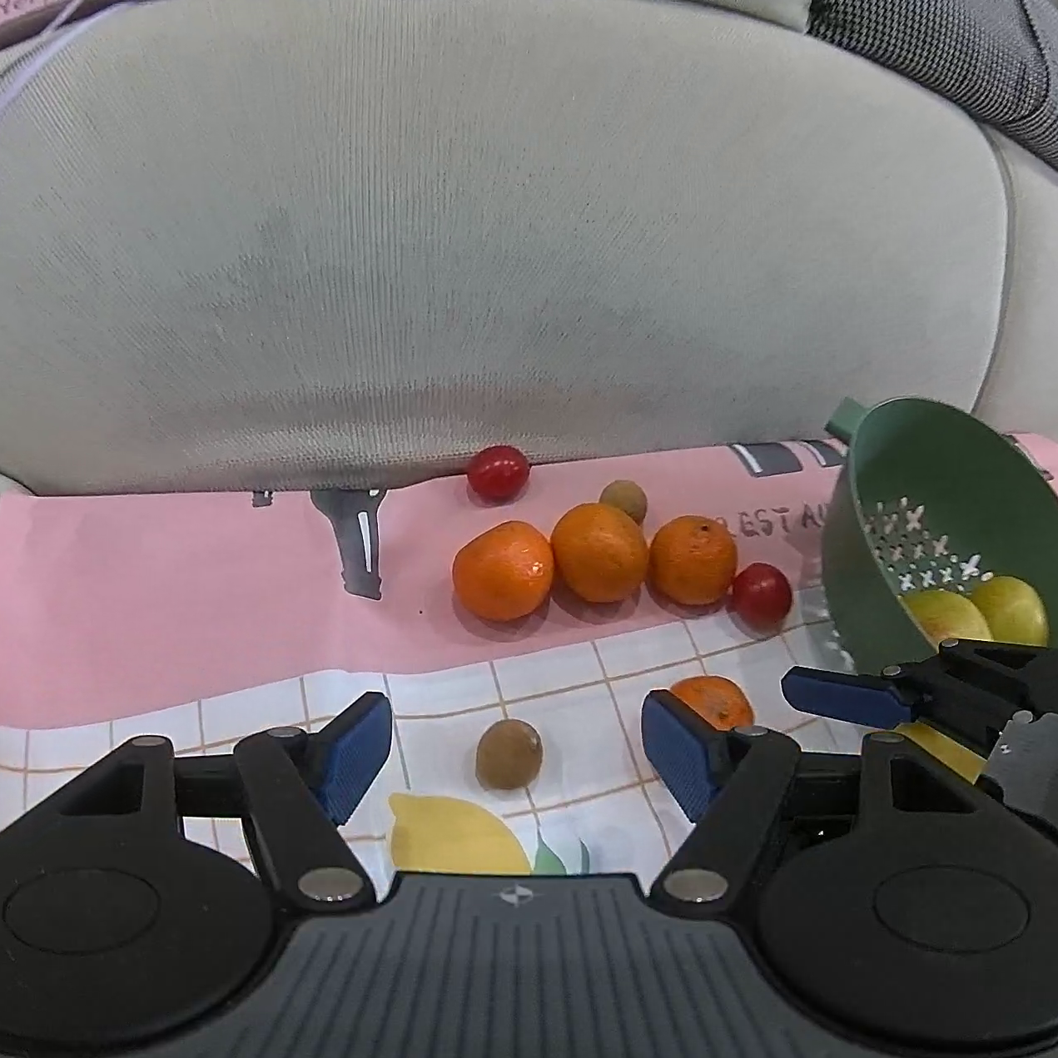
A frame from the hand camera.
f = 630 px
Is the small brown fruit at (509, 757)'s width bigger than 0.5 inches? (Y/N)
Y

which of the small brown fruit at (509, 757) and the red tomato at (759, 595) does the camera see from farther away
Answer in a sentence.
As for the small brown fruit at (509, 757) and the red tomato at (759, 595), the farther away is the red tomato.

